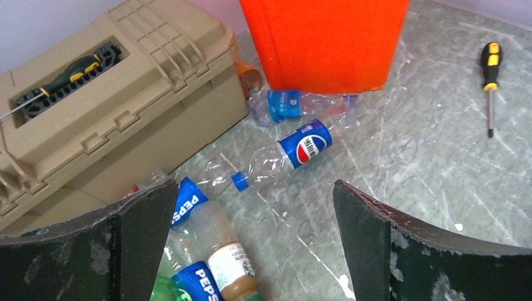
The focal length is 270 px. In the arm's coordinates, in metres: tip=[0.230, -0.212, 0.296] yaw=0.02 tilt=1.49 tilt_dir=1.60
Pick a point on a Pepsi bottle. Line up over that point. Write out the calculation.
Pepsi bottle: at (276, 157)
Going straight down, the gripper lands at: (299, 276)
Offset right in the picture ~ -0.020 m
Offset up in the picture ~ 0.163 m
Picture right, in the arm's axes = (cos(yaw), sin(yaw)) = (cos(0.02), sin(0.02)) = (1.000, 0.020)
Picture up, in the arm's axes = (-sin(yaw), cos(yaw)) = (-0.020, 1.000)
Move = offset right * picture right + offset up * picture up = -0.020 * (1.000, 0.020) + 0.163 * (-0.020, 1.000) = (-0.023, 0.163) m
Goal = tip + move = (0.230, -0.212) + (-0.023, 0.163) = (0.207, -0.049) m
Distance to move = sqrt((-0.023)**2 + 0.163**2) = 0.165 m
Lined up before the move (within 0.02 m)? 0.165 >= 0.02, so no
